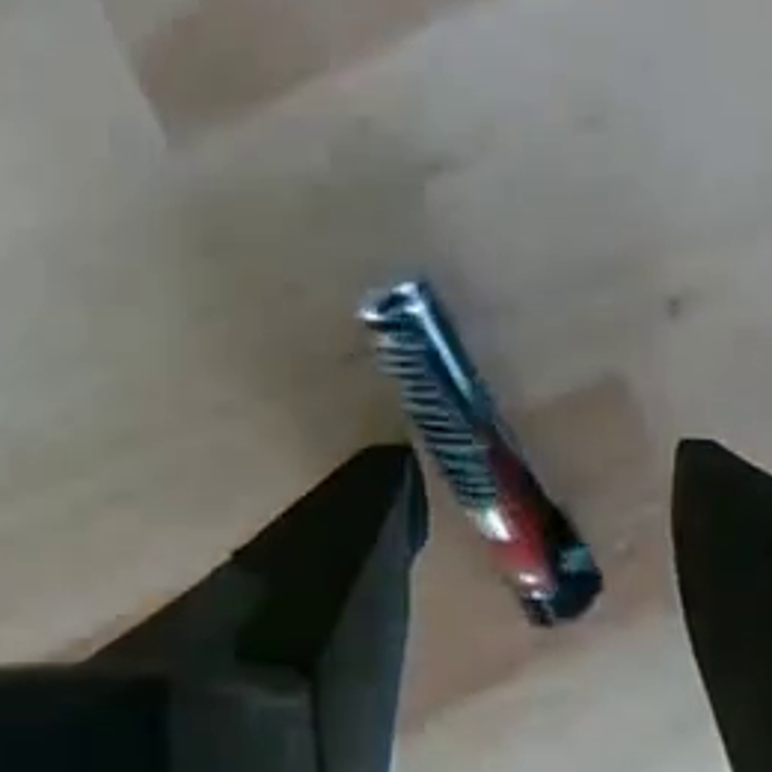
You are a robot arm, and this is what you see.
the small battery at (479,458) longest visible dimension: 1.7 inches
